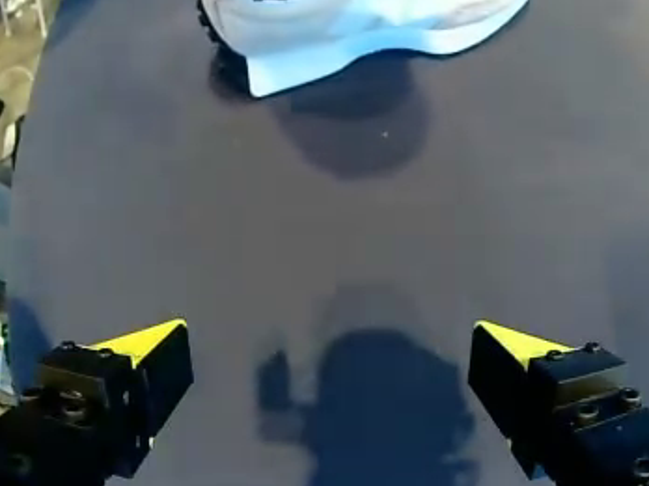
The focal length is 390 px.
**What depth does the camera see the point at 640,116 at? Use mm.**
246

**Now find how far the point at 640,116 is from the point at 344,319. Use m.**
0.30

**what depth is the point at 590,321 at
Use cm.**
23

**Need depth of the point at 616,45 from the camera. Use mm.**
260

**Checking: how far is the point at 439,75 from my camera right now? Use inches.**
11

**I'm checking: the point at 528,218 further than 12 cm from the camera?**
yes

